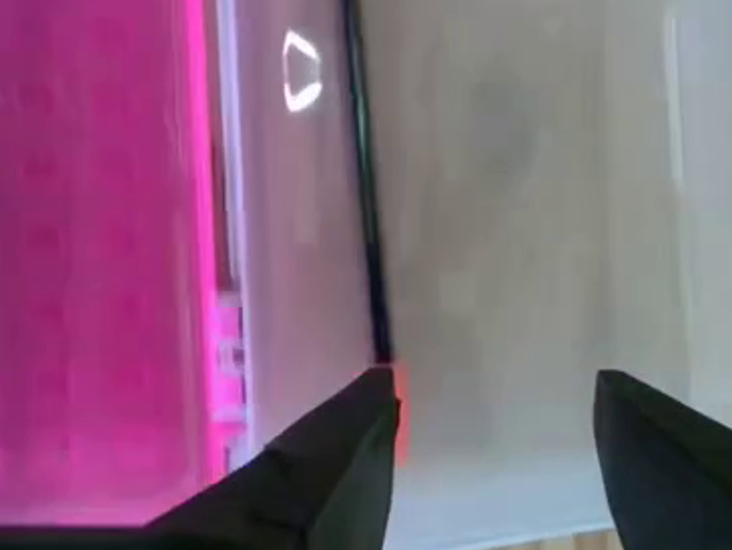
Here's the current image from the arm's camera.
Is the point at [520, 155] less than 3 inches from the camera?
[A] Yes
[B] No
B
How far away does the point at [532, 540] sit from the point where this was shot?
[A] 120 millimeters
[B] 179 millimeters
B
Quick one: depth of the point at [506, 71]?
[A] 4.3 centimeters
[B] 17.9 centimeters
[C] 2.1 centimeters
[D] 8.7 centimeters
B
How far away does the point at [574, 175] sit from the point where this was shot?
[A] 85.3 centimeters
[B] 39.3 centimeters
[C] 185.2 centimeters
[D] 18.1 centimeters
D
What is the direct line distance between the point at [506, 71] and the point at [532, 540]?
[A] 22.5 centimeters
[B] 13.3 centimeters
B
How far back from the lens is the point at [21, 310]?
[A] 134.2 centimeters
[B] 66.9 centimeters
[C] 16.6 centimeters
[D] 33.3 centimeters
C
